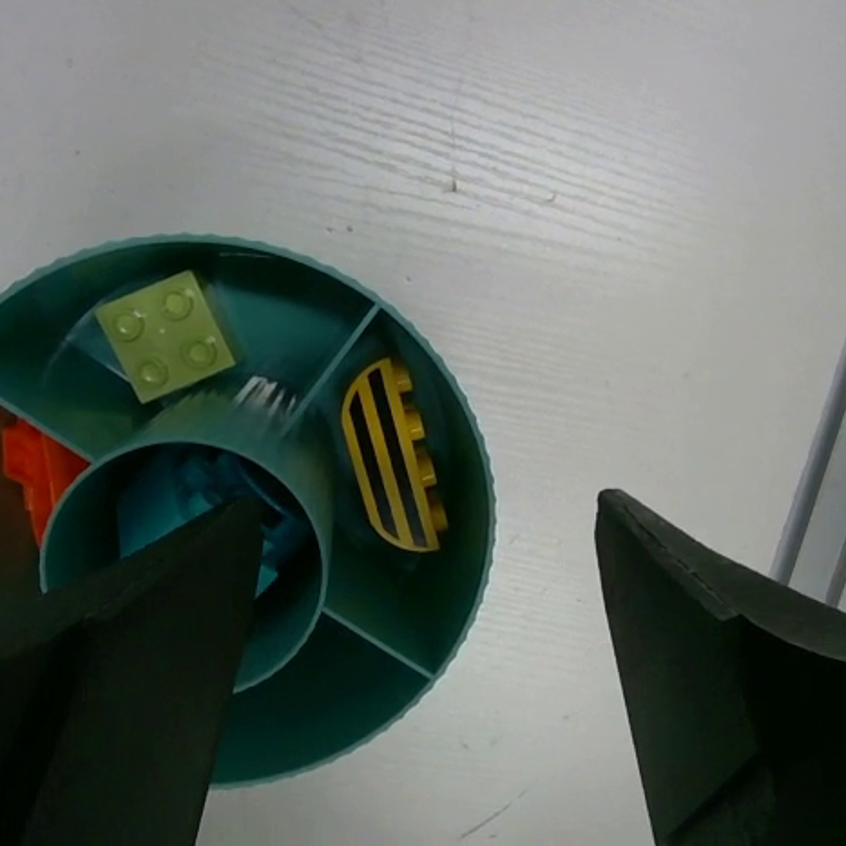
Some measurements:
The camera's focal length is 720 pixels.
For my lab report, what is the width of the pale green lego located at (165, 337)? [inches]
About 1.2 in.
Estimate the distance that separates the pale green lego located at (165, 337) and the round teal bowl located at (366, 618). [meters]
About 0.103 m.
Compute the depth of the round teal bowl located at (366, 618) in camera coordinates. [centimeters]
About 20.3 cm.
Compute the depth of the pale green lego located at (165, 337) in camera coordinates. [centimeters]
About 21.6 cm.
